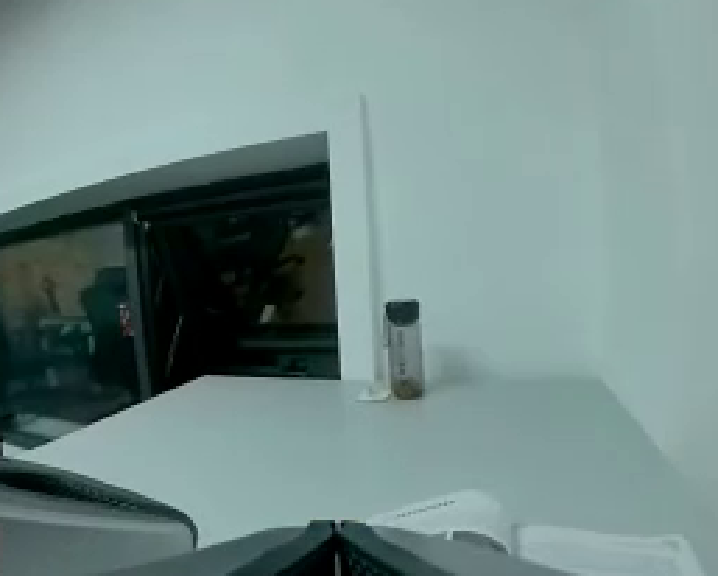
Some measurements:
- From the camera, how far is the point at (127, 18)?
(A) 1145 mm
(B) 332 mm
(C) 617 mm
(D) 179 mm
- A
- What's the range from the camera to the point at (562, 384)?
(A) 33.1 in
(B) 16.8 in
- A
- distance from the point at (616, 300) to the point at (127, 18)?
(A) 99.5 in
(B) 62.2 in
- B
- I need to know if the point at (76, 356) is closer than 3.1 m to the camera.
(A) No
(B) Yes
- B
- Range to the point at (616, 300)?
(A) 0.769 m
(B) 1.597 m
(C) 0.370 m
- A
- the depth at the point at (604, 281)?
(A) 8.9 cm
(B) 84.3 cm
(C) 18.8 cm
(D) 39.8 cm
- B
